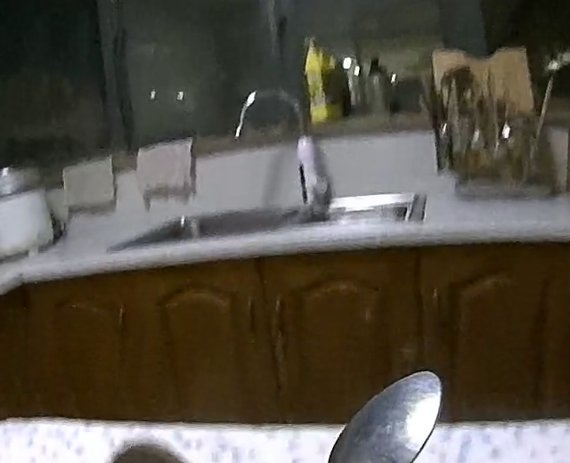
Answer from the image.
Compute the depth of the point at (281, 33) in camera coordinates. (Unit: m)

Depth: 1.846m.

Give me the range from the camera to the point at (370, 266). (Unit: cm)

Estimated at 117.5cm.

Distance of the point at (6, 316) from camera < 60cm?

no

